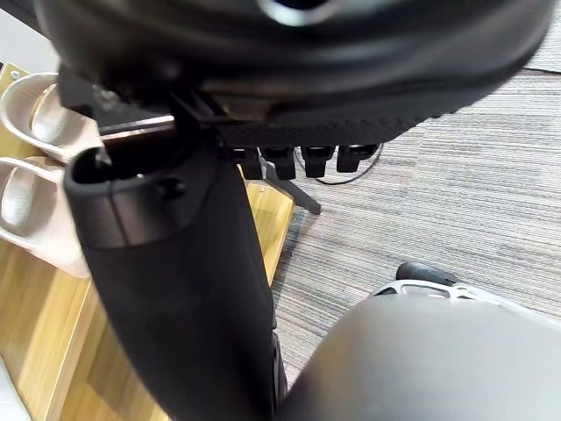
For the spot at pixel 544,299 and the spot at pixel 465,110, whose distance to the camera is larger?
=> the spot at pixel 465,110
For the spot at pixel 383,86 and the spot at pixel 470,381, whose distance to the camera is larger?
=> the spot at pixel 470,381
For the spot at pixel 10,235 and the spot at pixel 201,209, whose distance to the camera is larger?
=> the spot at pixel 10,235
distance from camera to the spot at pixel 16,89?
=> 0.244 m
